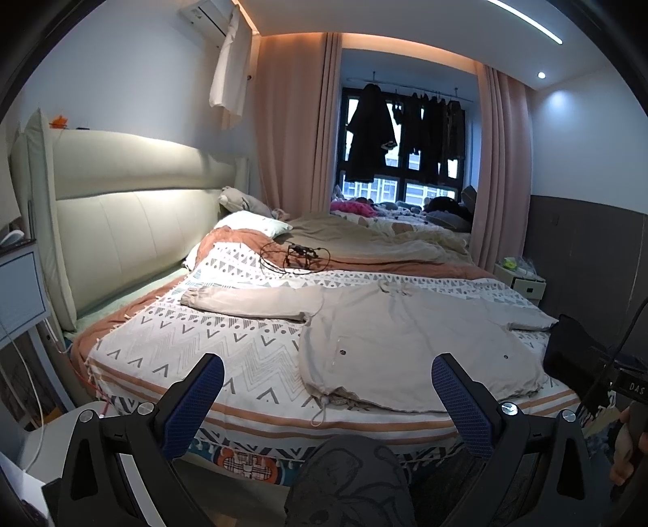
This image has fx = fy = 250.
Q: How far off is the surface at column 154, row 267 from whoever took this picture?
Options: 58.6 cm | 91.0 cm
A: 91.0 cm
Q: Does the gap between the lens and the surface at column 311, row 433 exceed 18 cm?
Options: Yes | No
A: Yes
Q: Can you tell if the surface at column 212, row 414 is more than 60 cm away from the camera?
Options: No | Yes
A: No
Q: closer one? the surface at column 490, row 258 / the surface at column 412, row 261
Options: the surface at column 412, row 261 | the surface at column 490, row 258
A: the surface at column 412, row 261
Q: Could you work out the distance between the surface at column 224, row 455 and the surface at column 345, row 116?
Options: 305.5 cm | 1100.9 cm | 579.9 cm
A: 305.5 cm
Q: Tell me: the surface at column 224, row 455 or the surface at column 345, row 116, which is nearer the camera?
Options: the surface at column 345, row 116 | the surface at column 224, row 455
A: the surface at column 224, row 455
